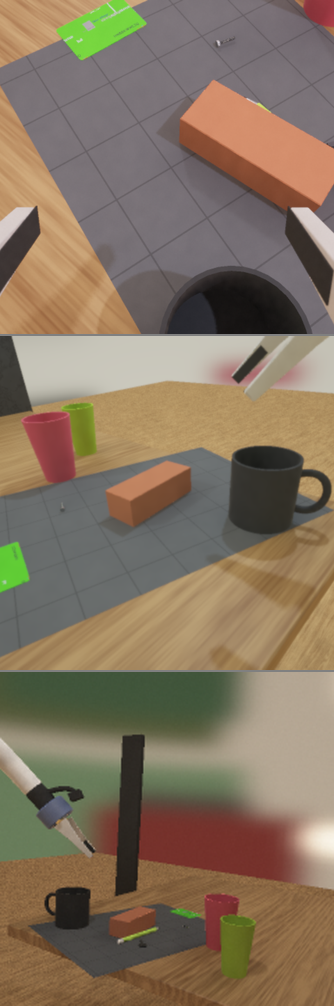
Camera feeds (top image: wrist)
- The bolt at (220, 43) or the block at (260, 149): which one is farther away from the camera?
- The bolt
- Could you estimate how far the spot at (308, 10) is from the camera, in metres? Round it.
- ~0.42 metres
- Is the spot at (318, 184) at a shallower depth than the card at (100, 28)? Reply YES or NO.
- YES
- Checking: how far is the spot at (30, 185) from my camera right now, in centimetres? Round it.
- ~35 centimetres
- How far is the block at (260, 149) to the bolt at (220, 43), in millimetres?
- ~155 millimetres
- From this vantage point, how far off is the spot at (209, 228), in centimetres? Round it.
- ~33 centimetres
